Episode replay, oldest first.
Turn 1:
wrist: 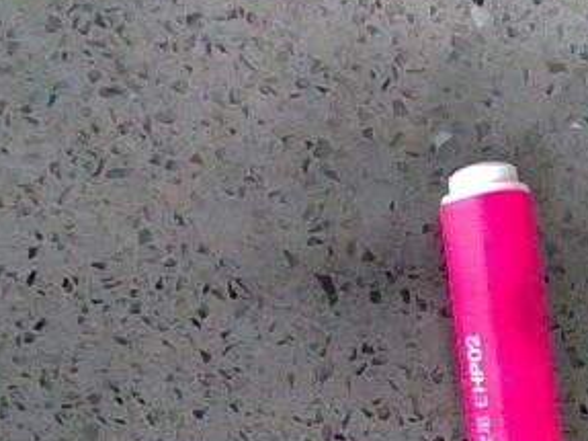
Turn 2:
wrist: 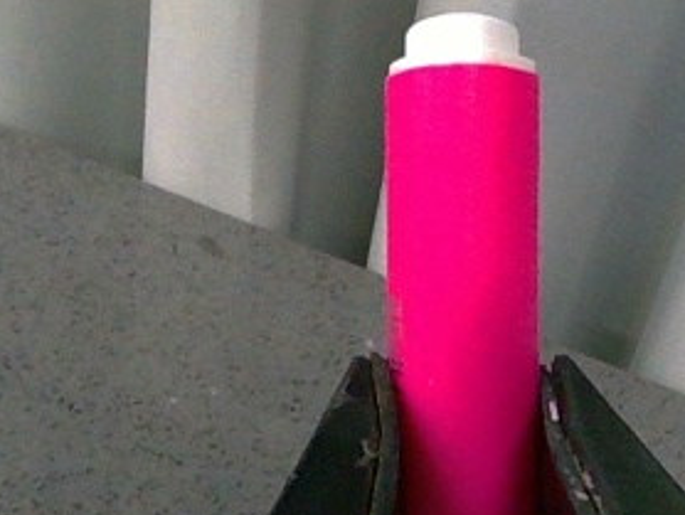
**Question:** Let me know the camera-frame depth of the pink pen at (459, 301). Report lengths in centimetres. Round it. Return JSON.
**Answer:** {"result_cm": 9}

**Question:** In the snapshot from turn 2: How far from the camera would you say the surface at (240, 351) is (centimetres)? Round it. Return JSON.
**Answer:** {"result_cm": 39}

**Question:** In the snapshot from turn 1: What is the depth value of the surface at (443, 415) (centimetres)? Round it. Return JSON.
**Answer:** {"result_cm": 14}

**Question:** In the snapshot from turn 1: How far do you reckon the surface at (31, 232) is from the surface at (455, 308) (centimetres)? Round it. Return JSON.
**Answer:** {"result_cm": 7}

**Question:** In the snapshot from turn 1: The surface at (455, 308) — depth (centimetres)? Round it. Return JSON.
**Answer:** {"result_cm": 13}

